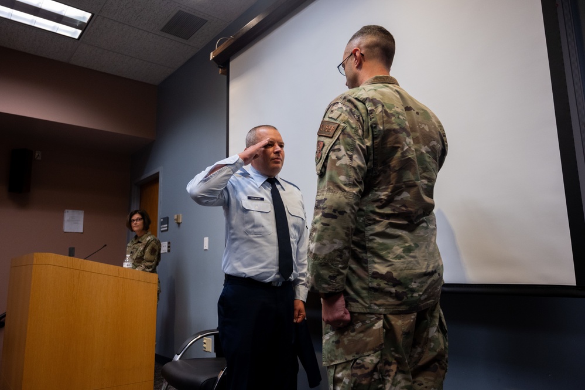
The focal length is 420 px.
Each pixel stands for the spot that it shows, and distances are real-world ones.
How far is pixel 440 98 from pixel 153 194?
3.89 meters

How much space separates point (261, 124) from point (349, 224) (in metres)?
1.73

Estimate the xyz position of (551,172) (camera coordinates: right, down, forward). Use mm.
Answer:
(832, -73, 1347)

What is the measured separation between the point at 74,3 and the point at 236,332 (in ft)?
9.90

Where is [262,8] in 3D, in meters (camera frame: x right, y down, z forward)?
(-0.23, -1.42, 3.20)

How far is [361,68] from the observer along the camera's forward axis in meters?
1.33

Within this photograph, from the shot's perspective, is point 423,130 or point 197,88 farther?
point 197,88

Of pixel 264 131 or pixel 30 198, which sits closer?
pixel 264 131

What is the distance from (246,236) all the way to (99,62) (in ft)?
11.0

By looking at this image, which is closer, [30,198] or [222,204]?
[222,204]

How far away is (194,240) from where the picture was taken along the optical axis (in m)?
3.74

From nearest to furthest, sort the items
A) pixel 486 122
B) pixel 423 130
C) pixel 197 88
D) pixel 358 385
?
1. pixel 358 385
2. pixel 423 130
3. pixel 486 122
4. pixel 197 88

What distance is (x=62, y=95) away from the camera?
168 inches

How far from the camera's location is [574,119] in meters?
1.31

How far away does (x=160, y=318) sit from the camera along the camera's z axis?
4246mm

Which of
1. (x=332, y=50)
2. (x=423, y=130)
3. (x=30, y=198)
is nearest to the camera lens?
(x=423, y=130)

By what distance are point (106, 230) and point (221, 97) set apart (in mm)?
2608

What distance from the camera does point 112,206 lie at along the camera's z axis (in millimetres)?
5207

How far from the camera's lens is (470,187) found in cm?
156

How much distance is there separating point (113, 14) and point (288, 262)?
2.81 meters

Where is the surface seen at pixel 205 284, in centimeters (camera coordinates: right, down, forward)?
(-73, 74, 350)

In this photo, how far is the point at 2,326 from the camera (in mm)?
4176

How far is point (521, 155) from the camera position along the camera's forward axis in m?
1.42
